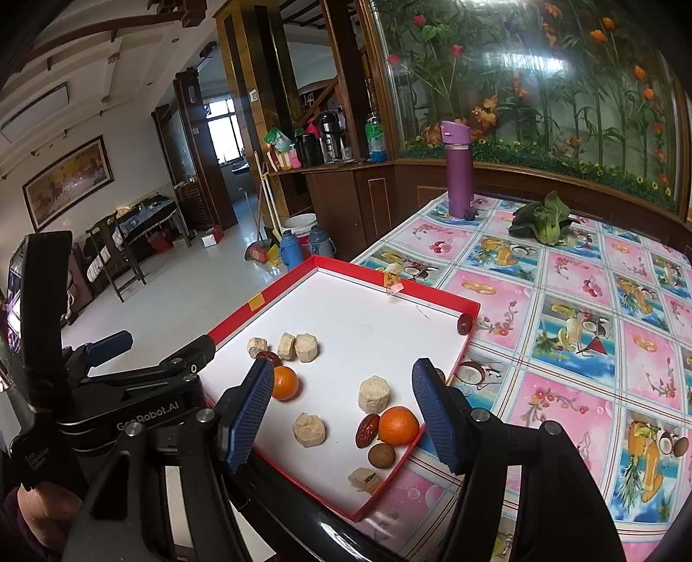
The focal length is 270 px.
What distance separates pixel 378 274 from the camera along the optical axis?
360 millimetres

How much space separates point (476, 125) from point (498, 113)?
0.14 m

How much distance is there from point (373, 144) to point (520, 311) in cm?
140.5

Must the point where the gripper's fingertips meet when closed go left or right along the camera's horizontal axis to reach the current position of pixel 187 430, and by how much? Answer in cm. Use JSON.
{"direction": "left", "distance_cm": 4.9}

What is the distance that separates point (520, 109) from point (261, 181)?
6.129 ft

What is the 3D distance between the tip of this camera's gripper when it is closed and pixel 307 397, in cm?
13.7

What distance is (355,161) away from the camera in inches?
59.66

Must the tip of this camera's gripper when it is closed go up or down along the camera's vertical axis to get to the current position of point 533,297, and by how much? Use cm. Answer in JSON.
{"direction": "up", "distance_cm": 3.0}

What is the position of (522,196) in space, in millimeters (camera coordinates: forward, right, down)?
(1027, 875, -469)

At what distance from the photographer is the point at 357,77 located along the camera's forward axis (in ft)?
4.12

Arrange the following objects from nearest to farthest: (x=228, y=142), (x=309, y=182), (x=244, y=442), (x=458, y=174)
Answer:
(x=244, y=442) → (x=458, y=174) → (x=309, y=182) → (x=228, y=142)

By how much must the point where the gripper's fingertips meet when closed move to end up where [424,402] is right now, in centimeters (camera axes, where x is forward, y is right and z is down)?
(-3.1, 3.2, 0.8)

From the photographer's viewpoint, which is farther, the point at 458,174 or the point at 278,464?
the point at 458,174

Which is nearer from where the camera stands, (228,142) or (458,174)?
(458,174)

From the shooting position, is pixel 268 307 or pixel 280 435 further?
pixel 268 307

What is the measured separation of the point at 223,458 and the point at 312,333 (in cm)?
25.8

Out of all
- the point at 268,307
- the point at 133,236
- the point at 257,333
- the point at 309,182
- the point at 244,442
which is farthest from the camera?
the point at 133,236

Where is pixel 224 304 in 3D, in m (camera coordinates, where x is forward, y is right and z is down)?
(1.840, -0.879, 0.083)

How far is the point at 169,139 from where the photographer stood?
327.8cm

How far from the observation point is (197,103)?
247.2cm

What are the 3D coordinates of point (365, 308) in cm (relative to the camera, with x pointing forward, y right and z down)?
(34.5, 2.9, 1.9)

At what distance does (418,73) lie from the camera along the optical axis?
103.9 centimetres

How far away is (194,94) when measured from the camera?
2.38m

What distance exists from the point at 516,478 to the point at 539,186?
130.5cm

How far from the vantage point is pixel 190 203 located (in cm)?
349.8

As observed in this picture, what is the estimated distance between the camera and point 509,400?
0.20m

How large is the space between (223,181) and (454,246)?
359.8 centimetres
